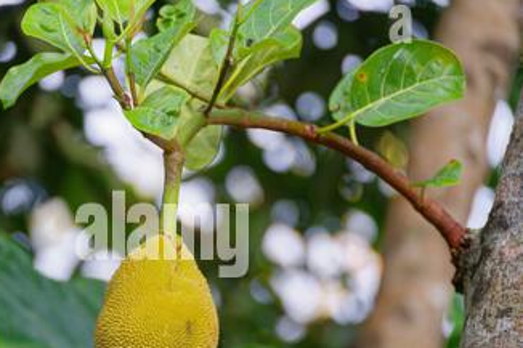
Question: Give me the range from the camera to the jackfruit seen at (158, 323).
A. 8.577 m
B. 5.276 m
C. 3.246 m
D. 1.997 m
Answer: D

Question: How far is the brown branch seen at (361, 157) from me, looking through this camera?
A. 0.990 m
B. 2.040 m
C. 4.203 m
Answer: B

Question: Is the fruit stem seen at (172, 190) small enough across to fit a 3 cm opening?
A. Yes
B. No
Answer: A

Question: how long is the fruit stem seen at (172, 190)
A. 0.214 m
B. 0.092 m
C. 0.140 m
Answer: B

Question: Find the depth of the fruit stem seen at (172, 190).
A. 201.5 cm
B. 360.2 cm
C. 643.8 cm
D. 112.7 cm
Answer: A

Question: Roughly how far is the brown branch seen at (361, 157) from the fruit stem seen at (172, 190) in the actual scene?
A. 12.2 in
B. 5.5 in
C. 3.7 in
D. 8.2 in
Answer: D

